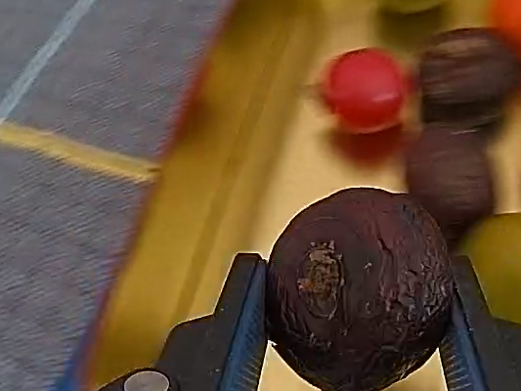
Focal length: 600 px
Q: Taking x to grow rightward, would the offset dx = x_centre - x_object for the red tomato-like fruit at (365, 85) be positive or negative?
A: Negative
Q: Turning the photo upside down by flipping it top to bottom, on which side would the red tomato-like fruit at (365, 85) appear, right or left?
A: Right
